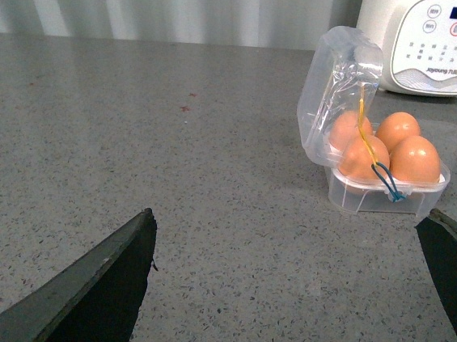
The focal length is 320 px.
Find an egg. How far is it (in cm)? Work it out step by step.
Location: (414, 158)
Endpoints: (390, 159), (439, 159)
Size in pixels = 439 − 390 = 49 px
True size ≈ 3.7 cm
Depth = focal length × true size ÷ size in pixels = 320 × 3.7 ÷ 49 = 24.2 cm
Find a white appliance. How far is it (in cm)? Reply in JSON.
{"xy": [437, 12], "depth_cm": 42.8}
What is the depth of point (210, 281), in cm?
21.3
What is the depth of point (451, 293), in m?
0.09
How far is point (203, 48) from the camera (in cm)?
72.6
